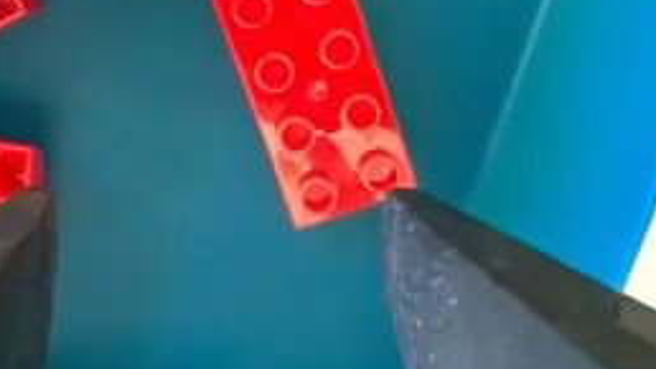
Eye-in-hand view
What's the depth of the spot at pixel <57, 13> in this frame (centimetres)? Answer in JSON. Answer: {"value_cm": 21.0}
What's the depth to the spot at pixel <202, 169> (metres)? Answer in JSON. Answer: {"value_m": 0.226}
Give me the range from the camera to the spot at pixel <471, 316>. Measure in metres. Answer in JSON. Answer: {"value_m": 0.090}
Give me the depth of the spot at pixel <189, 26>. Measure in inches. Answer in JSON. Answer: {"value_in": 8.5}
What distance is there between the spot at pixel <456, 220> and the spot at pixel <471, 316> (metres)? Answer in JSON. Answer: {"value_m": 0.014}
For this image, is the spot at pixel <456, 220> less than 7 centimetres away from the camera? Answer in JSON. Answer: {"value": false}
